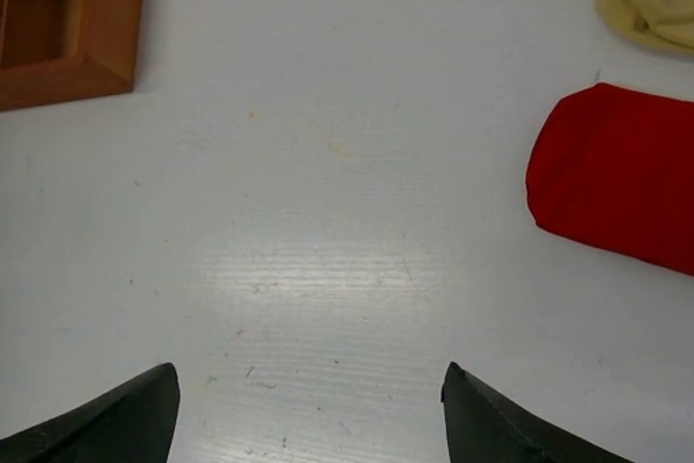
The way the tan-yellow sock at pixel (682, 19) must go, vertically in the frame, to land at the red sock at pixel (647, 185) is down.
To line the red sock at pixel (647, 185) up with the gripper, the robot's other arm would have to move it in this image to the left.
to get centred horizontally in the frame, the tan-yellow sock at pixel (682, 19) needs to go left.
